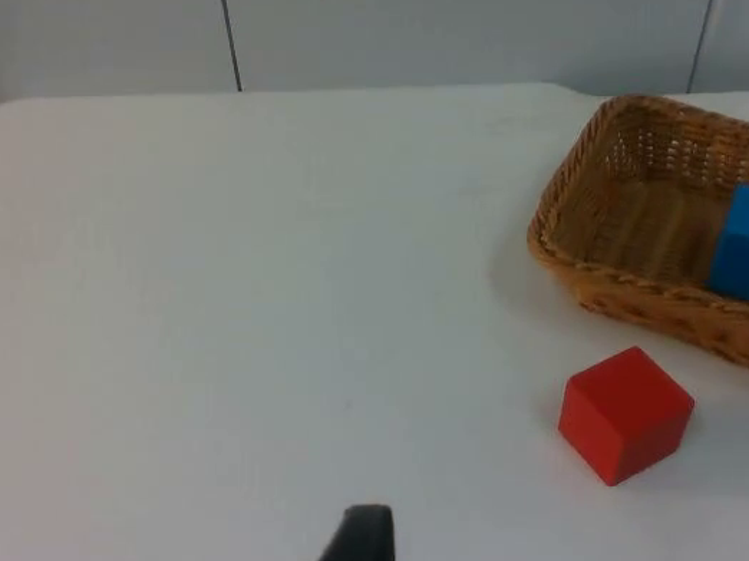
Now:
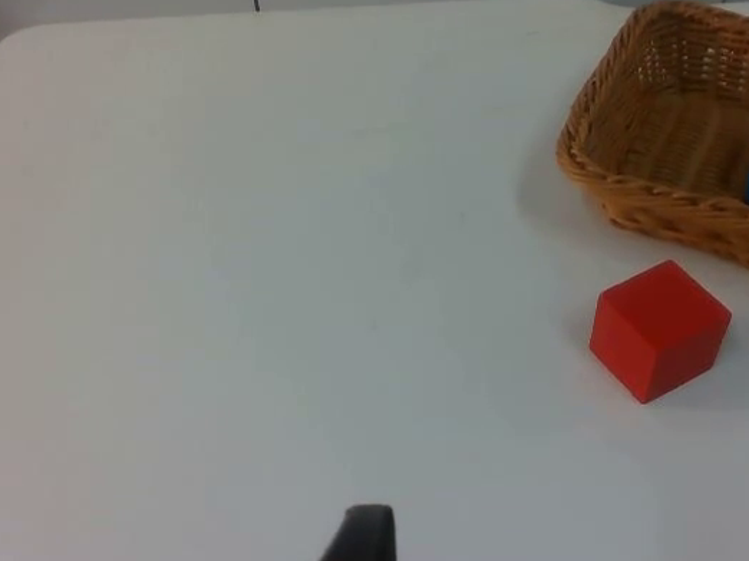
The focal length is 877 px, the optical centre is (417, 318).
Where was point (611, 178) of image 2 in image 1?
[580, 265]
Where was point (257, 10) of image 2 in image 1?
[239, 91]
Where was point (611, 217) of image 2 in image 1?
[580, 301]
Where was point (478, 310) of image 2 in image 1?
[450, 390]
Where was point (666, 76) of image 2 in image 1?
[632, 165]
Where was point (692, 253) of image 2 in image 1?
[657, 337]
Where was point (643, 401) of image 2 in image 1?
[610, 483]
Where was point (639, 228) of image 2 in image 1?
[606, 312]
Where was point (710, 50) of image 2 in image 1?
[675, 142]
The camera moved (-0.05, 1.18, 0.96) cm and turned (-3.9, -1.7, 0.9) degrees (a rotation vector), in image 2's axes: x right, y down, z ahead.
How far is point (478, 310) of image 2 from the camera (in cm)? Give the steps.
Same point in image 1: (450, 390)
Lens distortion: small
Without the rotation = (450, 390) rotated by (3.9, 1.7, -0.9) degrees = (477, 329)
Parallax in y = 329 - 310 = 19 px
Pixels from centre = 329 - 318 = 11 px
Depth = (focal length × move down - pixels from centre × move ahead) / parallax = (877 × 1.18 - 11 × 0.96) / 19 = (1034.86 - 10.56) / 19 = 1024.3 / 19 = 53.9 cm
